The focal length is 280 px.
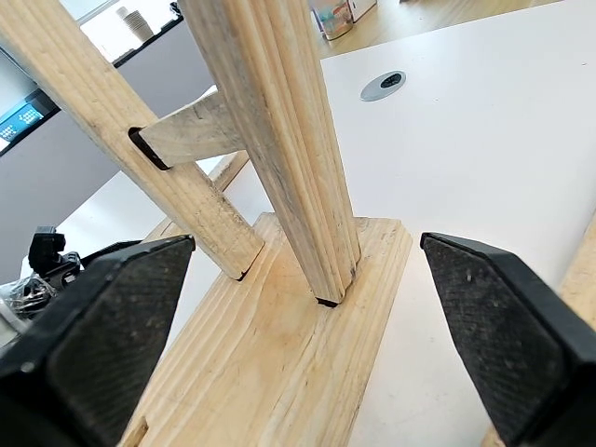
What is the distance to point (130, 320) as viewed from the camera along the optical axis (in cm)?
6.5

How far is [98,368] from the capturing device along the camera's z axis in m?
0.055

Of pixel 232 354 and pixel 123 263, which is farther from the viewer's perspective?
pixel 232 354

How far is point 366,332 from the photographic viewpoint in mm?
151

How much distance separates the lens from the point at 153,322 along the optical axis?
0.075 metres

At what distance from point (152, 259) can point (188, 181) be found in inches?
5.39

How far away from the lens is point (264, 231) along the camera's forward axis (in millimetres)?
258

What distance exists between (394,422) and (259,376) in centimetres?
7.5

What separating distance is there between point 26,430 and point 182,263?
2.14 inches

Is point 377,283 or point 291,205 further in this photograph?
point 377,283

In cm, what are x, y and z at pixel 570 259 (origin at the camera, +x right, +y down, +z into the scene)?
(13.1, 1.3, 13.8)

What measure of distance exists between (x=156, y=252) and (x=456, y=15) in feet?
1.690

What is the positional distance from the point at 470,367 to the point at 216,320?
0.593 ft

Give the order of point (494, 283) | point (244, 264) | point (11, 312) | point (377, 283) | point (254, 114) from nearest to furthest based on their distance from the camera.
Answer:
1. point (494, 283)
2. point (254, 114)
3. point (377, 283)
4. point (244, 264)
5. point (11, 312)

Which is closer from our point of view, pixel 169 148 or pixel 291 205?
pixel 291 205

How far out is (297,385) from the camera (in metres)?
0.149

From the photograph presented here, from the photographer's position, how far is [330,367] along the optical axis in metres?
0.147

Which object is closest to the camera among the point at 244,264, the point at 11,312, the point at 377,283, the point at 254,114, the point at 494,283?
the point at 494,283

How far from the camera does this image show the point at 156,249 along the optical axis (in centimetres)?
7.9

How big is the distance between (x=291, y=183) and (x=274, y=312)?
108 mm

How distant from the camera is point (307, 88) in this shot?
0.101 m

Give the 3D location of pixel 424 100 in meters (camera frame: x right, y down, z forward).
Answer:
(0.123, -0.135, 0.289)

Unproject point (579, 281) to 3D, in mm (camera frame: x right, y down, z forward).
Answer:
(121, 22, 122)
